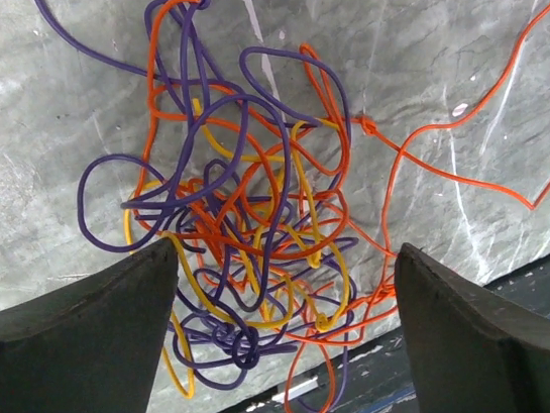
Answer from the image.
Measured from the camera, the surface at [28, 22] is 13.8 cm away.
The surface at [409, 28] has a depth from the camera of 17.4 cm.
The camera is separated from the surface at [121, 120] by 16.2 cm.
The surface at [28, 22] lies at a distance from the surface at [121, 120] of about 4.1 cm.
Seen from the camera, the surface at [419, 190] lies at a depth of 22.1 cm.
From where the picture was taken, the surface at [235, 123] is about 17.4 cm away.
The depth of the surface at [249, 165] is 18.3 cm.
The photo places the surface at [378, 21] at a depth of 16.9 cm.
